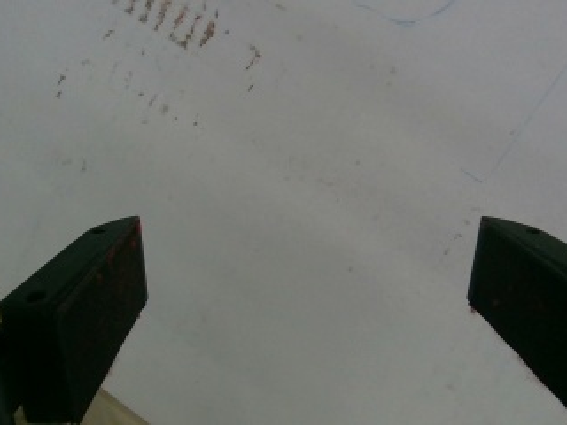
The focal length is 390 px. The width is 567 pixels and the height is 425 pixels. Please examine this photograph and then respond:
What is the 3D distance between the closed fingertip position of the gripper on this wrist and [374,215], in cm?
12.0

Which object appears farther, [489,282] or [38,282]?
[489,282]

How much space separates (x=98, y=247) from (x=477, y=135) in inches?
8.08

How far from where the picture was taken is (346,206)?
0.224 m

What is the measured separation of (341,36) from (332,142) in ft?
0.198

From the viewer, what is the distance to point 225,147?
23.0cm

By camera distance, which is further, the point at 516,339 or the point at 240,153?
the point at 240,153

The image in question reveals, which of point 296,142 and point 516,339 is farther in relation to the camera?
point 296,142

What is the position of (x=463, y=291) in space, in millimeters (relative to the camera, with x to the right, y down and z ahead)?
(101, 44, 220)

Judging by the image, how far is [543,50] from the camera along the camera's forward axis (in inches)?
8.20

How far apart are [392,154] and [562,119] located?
9.0 centimetres

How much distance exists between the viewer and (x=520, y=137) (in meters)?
0.212

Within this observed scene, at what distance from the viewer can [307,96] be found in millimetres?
223

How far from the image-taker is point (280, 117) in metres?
0.226

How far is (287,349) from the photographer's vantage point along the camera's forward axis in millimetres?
234

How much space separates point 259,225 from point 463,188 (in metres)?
0.117

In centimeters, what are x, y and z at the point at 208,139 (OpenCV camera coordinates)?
(-4.6, -4.4, 23.1)

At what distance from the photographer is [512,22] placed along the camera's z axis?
209mm

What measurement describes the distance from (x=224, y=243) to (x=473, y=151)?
0.498 feet

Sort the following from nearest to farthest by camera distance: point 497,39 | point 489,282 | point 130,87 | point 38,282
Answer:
point 38,282 < point 489,282 < point 497,39 < point 130,87

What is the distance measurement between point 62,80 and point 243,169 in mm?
132

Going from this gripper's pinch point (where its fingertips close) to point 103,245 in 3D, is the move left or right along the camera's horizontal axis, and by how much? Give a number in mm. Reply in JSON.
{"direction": "left", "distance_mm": 42}

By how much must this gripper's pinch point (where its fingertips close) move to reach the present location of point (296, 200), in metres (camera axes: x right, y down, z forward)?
(0.003, -0.013, 0.115)

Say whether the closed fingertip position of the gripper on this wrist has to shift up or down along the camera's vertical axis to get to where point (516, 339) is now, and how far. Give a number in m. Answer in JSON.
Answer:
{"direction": "down", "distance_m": 0.021}

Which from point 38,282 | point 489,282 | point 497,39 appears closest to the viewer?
point 38,282

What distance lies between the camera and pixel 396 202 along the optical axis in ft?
0.725

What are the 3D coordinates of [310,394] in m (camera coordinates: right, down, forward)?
(0.017, 0.110, 0.234)
